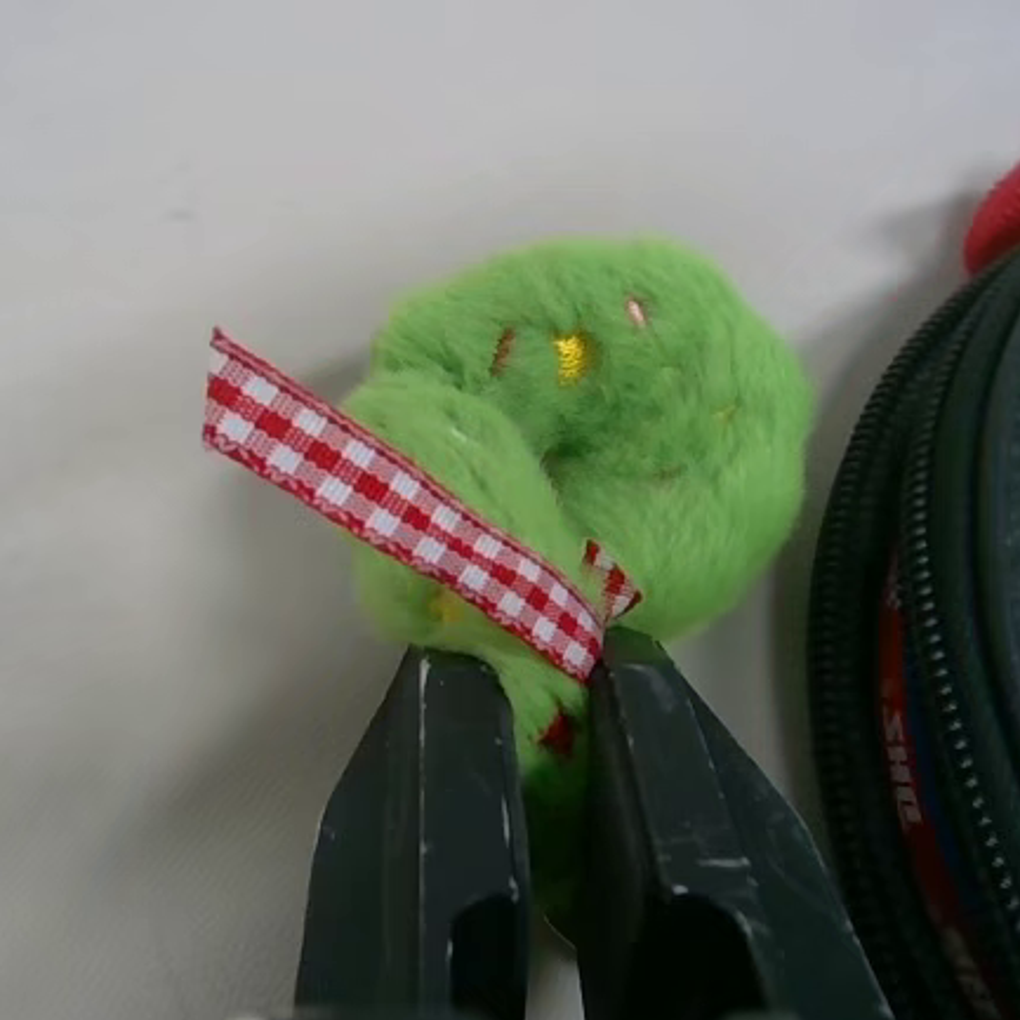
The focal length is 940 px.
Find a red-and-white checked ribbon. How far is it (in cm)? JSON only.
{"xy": [265, 418], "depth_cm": 7.5}
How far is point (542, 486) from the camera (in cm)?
9.0
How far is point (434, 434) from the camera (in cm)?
8.7
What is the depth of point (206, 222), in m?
0.14
